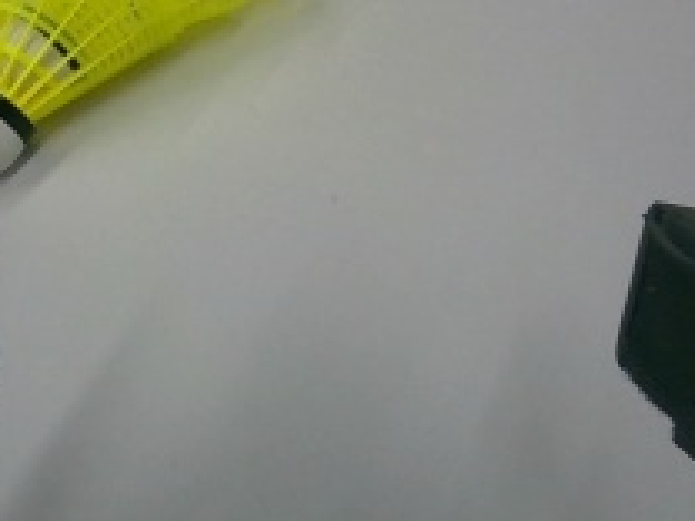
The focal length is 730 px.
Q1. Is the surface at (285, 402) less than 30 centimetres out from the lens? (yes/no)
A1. Yes

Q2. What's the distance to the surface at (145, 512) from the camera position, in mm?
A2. Depth: 136 millimetres.

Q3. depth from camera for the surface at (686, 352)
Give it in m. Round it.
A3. The camera is 0.09 metres from the surface at (686, 352).

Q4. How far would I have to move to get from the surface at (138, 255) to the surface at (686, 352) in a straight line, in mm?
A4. 134 millimetres

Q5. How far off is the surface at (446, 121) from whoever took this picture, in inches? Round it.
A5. Around 8 inches.

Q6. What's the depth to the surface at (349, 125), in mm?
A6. About 211 millimetres.

